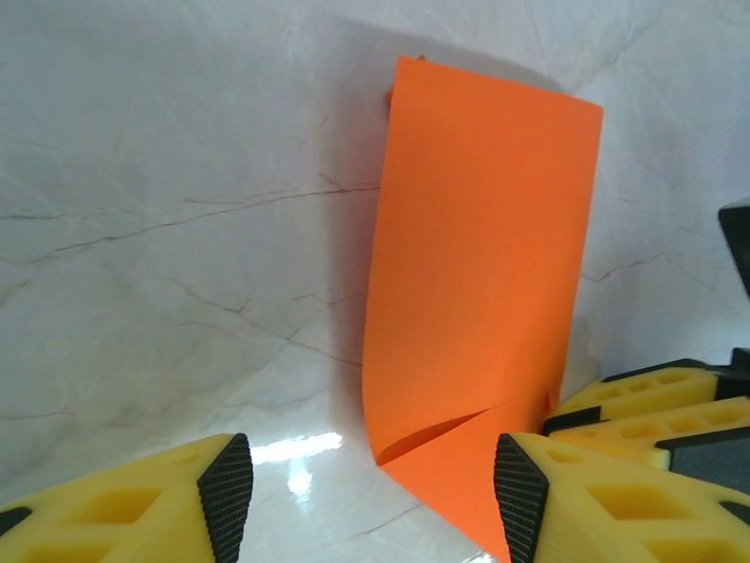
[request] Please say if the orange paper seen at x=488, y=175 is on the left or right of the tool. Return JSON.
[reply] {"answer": "right"}
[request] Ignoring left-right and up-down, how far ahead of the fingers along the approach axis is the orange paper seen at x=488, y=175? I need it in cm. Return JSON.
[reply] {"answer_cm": 7.0}
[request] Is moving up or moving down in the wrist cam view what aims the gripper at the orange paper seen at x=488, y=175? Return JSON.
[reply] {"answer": "up"}
